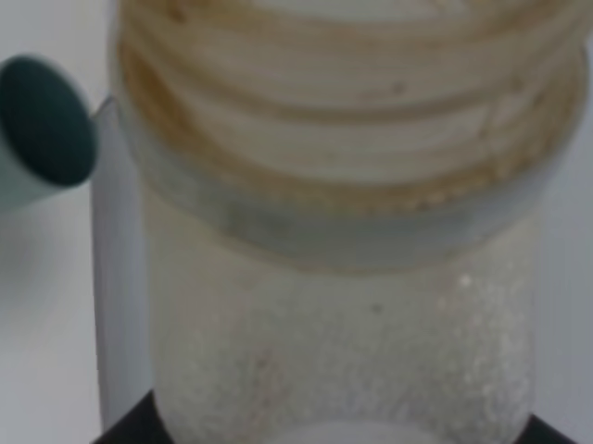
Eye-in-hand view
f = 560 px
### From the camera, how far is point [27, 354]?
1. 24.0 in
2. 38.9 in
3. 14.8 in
3

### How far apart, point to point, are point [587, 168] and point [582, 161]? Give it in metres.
0.008 m

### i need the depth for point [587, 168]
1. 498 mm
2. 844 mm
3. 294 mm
1

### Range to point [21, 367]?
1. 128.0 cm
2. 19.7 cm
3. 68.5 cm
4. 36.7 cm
4

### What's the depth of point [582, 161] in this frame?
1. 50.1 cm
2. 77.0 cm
1

